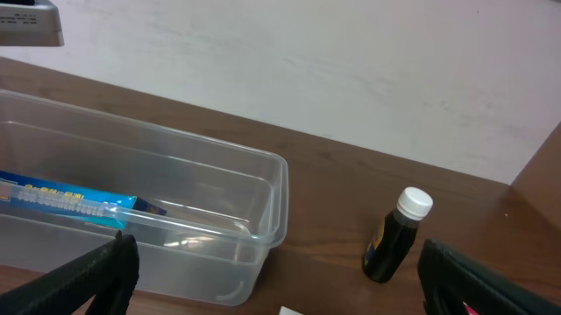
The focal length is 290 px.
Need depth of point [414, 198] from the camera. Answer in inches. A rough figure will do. I'd estimate 11 inches.
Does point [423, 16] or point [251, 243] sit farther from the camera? I'd go with point [423, 16].
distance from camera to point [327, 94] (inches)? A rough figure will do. Around 23 inches.
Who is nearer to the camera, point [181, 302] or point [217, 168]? point [181, 302]
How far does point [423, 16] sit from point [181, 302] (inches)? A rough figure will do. ~23 inches
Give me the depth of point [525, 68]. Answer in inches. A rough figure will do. That's 21 inches.
